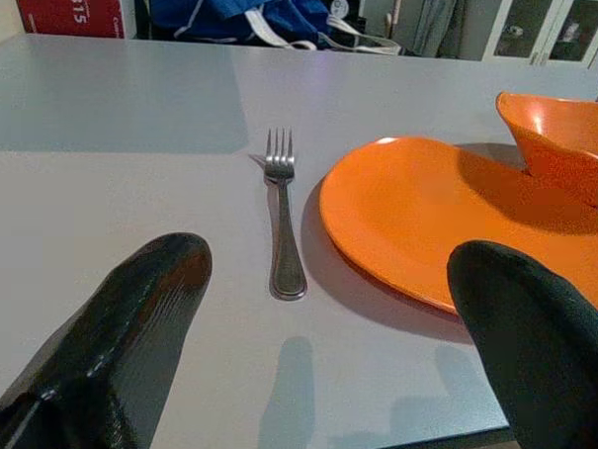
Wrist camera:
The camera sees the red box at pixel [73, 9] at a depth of 63.4 cm.
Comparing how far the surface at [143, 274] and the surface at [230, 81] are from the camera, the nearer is the surface at [143, 274].
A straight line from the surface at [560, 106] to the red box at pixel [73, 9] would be 70.8 cm long.
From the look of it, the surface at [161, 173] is 32.0 cm from the camera.
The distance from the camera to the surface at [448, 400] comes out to 18.4 cm.
